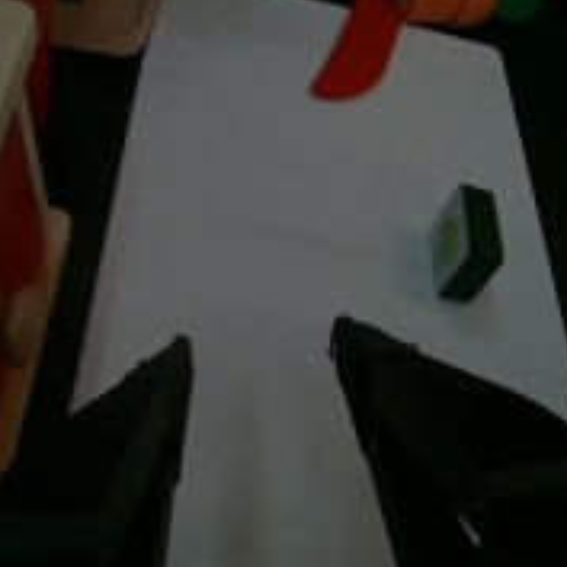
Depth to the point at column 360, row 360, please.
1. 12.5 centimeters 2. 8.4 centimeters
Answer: 1
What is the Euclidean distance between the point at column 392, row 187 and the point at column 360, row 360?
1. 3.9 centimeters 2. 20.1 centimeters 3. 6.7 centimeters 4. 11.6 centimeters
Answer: 2
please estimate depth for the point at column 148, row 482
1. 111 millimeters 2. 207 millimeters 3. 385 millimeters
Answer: 1
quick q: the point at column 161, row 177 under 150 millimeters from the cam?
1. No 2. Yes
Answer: 1
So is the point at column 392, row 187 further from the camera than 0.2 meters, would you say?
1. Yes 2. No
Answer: 1
